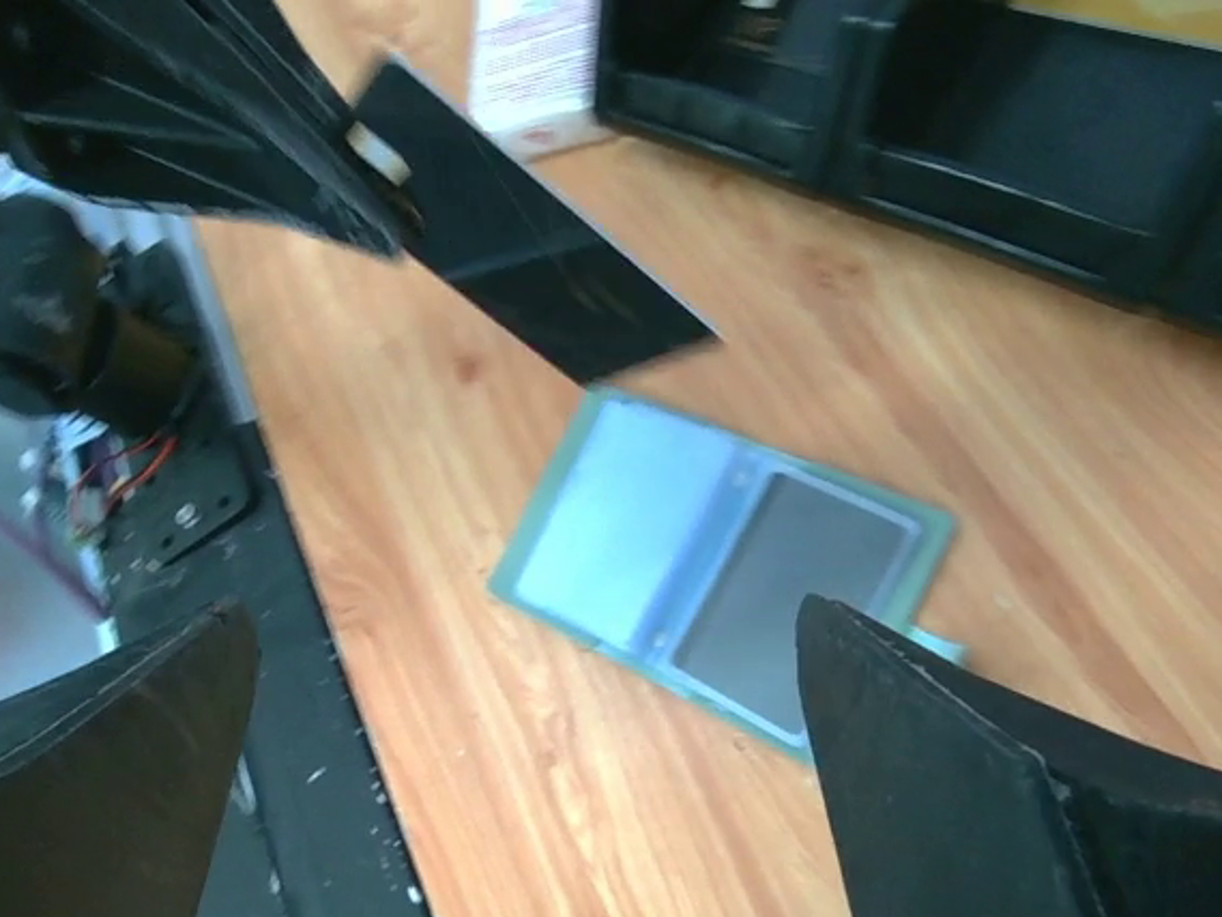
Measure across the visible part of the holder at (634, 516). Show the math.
Actual size ≈ 10.3 cm
Edges: (685, 696), (808, 460)
Size in the image = √((808 - 685)² + (696 - 460)²) = 266 px
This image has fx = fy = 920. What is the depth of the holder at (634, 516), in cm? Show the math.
Depth = focal length × actual size / size in the image = 920 × 10.3 / 266 = 35.6 cm
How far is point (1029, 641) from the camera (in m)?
0.31
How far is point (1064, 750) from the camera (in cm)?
8.2
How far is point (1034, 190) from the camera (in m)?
0.31
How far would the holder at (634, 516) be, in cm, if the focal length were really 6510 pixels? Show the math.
Depth = focal length × actual size / size in the image = 6510 × 10.3 / 266 = 252.1 cm
